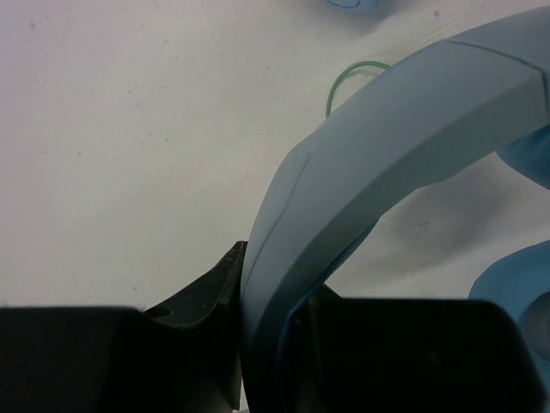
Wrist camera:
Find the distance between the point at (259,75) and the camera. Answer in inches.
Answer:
~11.7in
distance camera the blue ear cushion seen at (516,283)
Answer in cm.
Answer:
~17.2cm
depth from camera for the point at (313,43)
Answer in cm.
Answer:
~28.3cm
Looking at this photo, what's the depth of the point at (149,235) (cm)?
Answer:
~34.9cm
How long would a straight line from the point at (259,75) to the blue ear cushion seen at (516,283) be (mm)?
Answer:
~245mm
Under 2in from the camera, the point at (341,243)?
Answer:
No
